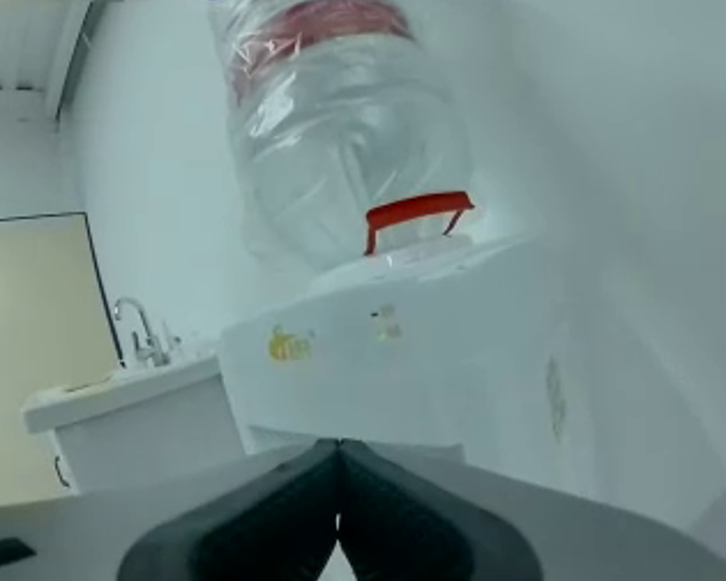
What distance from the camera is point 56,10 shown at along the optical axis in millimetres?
1215

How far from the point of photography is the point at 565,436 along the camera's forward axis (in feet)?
0.923

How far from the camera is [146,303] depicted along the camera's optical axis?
124.3cm

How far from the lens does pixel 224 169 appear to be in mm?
784

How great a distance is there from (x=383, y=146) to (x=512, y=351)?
0.615ft

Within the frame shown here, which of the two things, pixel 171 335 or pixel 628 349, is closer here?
pixel 628 349

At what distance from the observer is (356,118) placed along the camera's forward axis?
272 millimetres

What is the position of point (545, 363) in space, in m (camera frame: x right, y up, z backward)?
(0.140, -0.057, -0.253)

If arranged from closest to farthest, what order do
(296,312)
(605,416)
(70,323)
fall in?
(296,312) < (605,416) < (70,323)

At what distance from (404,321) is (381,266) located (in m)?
0.109

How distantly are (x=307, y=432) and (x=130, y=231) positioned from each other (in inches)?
54.56

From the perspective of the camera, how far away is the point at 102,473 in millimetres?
527

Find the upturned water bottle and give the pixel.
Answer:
[333, 97]

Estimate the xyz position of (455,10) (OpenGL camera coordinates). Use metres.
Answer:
(0.136, 0.388, -0.397)

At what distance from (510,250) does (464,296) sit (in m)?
0.089

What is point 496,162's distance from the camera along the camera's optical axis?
0.414 m

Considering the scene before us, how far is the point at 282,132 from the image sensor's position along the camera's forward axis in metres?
0.287

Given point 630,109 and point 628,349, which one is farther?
point 628,349
